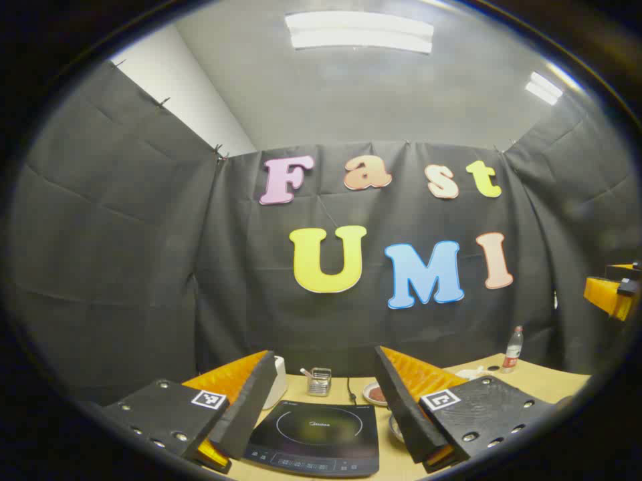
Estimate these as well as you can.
Between the spot at pixel (248, 180) and the spot at pixel (370, 129), the greater distance from the camera belongs to the spot at pixel (370, 129).
The distance from the camera to the spot at pixel (293, 159) is 1.23 metres.
Of the spot at pixel (417, 129) and the spot at pixel (270, 288), the one in front from the camera's view is the spot at pixel (270, 288).
Seen from the camera, the spot at pixel (289, 309) lies at a depth of 0.93 metres.
A straight line from the spot at pixel (370, 129) to the spot at pixel (417, 129) would be 0.62 metres long.
The distance of the spot at pixel (417, 302) from the spot at pixel (248, 180) is about 1.21 metres.
In the real scene, the spot at pixel (270, 288) and the spot at pixel (289, 309) are separated by 0.15 metres, point to point.
The depth at the spot at pixel (417, 302) is 0.87 metres.
